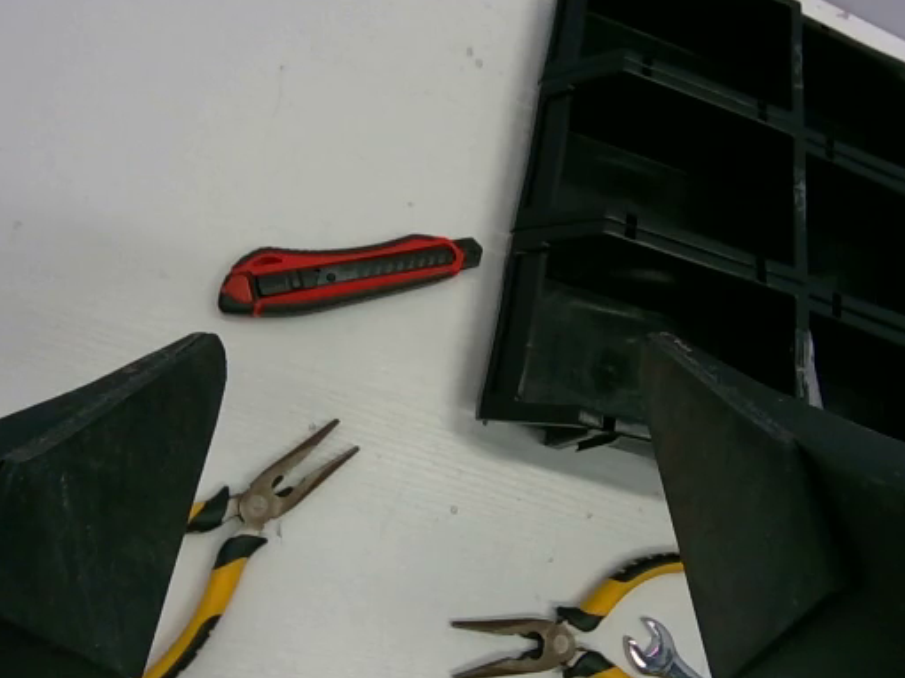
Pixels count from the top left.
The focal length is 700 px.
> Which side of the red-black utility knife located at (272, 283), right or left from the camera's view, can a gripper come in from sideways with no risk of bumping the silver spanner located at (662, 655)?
left
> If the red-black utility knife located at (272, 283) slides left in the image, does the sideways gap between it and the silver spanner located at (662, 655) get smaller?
no
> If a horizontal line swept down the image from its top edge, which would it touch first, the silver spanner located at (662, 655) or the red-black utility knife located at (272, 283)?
the red-black utility knife
